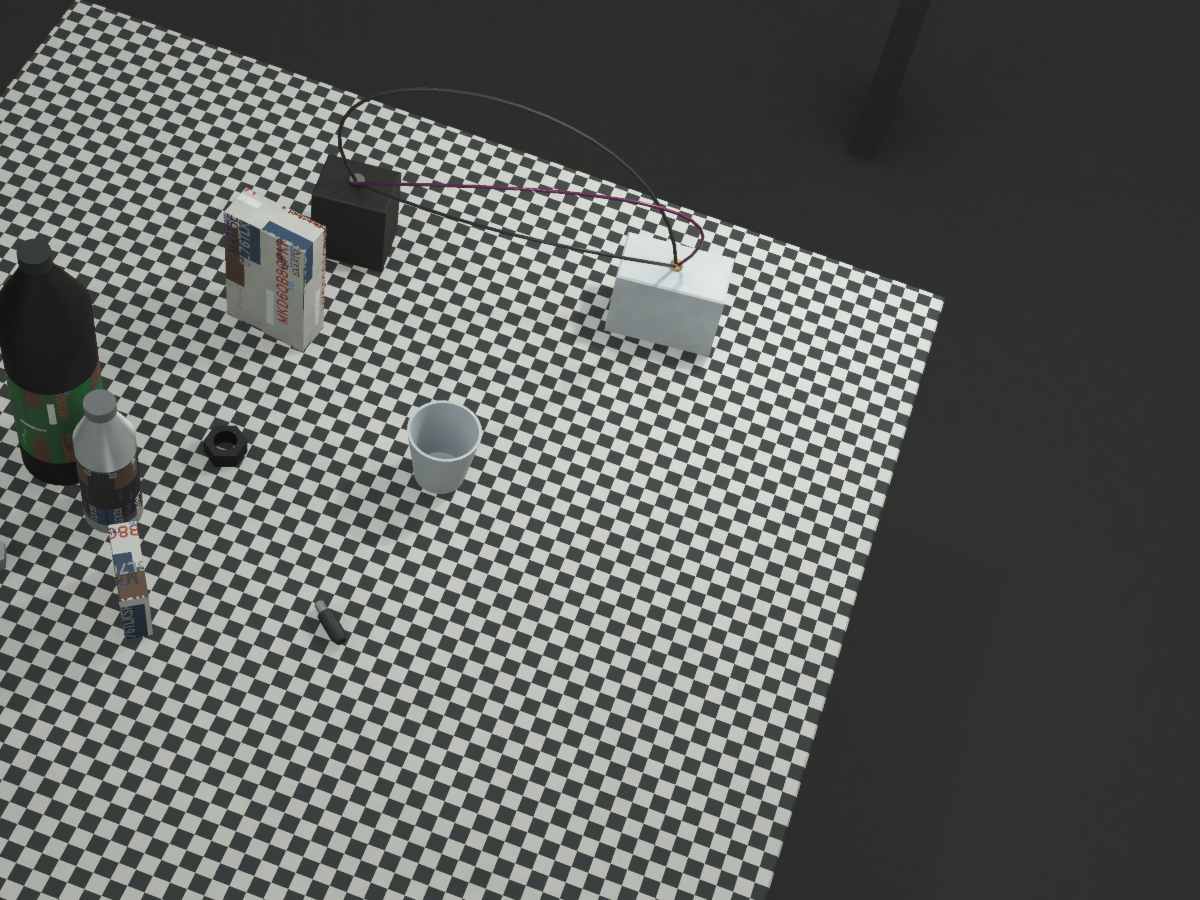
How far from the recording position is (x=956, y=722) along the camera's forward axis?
260.2 cm

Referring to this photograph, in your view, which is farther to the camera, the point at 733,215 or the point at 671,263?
the point at 733,215

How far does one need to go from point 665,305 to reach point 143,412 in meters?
0.570

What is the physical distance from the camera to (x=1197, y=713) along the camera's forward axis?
2664 mm

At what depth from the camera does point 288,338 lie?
6.677 feet

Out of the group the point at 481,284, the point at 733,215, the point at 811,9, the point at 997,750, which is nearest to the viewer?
the point at 481,284

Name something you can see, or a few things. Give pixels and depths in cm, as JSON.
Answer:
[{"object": "nut", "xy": [222, 437], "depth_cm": 195.4}, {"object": "bottle", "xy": [47, 360], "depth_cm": 173.8}]

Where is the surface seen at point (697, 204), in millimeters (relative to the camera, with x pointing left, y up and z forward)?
(-160, 404, 3094)

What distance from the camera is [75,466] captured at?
1.884 m

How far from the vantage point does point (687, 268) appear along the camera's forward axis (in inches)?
81.10

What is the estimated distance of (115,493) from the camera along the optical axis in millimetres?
1825

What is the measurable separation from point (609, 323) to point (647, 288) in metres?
0.080

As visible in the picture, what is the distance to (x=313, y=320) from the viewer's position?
6.642 feet

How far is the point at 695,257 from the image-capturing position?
207.1 centimetres

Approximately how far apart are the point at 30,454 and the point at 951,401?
153.7cm

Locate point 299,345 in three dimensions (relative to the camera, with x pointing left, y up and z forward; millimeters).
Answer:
(325, 113, 2035)

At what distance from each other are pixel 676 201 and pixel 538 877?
5.203 feet

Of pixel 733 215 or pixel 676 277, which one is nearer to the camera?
pixel 676 277
